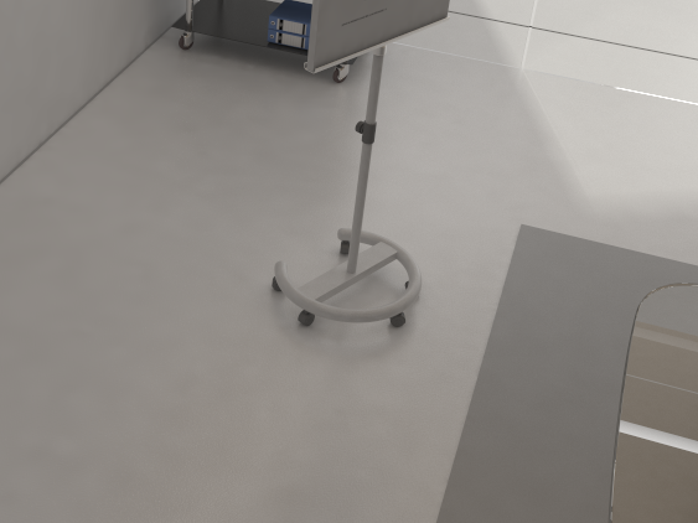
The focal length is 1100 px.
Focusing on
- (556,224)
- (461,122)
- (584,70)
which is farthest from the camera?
(584,70)

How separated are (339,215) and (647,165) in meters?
1.56

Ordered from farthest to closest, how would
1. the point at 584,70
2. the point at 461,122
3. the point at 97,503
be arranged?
the point at 584,70
the point at 461,122
the point at 97,503

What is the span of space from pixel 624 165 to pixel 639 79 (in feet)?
2.67

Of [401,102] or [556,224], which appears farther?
[401,102]

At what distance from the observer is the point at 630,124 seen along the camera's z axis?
5486 millimetres

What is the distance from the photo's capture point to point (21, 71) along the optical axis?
445 cm

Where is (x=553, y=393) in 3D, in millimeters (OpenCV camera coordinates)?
(690, 444, 3817)

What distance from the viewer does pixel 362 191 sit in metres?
3.86

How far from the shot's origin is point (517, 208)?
4.75m

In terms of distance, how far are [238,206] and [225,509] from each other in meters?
1.61

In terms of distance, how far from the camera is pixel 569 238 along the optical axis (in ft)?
15.1

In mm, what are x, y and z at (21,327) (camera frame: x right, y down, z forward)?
(-1141, 232, 3796)

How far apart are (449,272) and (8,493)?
189 cm

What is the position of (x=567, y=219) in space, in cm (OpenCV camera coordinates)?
(92, -18, 472)

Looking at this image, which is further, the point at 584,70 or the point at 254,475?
the point at 584,70

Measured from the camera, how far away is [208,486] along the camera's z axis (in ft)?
10.9

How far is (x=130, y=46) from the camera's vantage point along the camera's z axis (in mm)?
5460

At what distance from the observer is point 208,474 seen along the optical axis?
3.36m

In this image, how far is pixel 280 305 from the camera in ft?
13.3

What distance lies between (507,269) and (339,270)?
724mm

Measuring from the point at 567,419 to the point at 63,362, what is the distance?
1.68m

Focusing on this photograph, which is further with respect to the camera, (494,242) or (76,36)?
(76,36)
